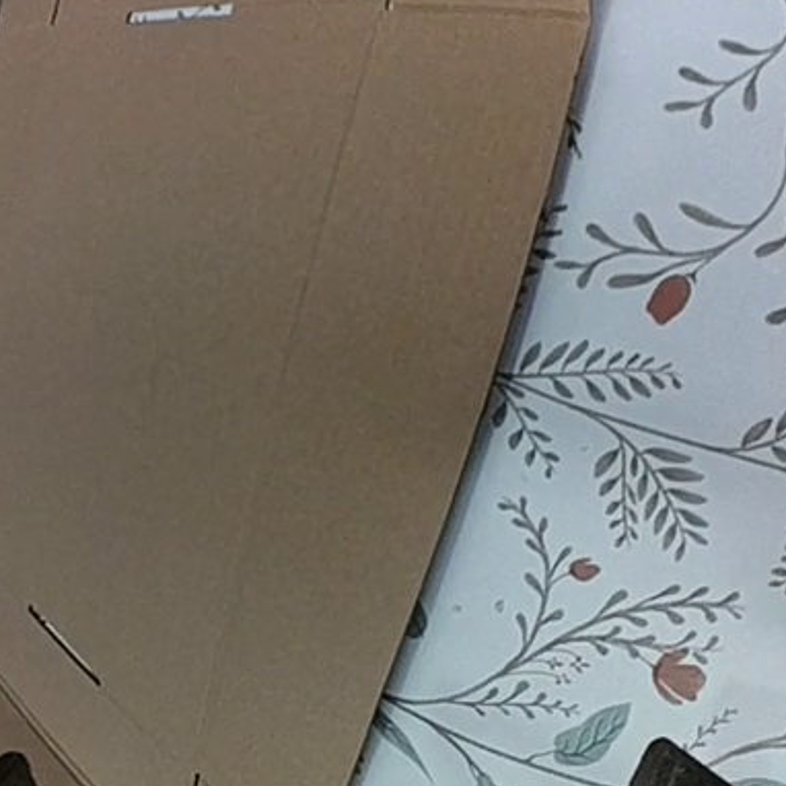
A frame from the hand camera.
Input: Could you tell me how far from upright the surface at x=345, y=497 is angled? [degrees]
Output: 89
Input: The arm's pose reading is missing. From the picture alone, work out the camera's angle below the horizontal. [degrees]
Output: 58
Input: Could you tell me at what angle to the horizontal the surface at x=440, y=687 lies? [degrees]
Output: 0
